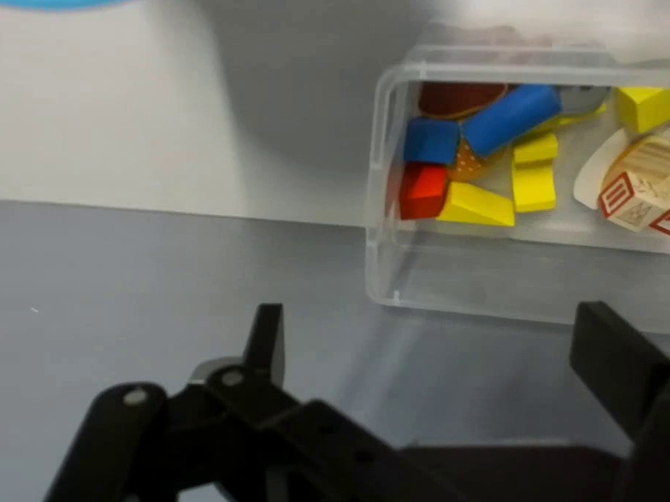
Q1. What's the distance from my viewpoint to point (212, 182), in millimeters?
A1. Somewhere near 516 millimeters.

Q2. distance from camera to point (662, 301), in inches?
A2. 18.1 inches.

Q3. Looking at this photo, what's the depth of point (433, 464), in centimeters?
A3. I'd estimate 9.0 centimeters.

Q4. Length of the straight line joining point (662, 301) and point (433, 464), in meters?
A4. Best guess: 0.453 meters.

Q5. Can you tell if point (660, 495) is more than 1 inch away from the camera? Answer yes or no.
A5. yes

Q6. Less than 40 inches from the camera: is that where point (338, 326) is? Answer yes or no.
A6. yes

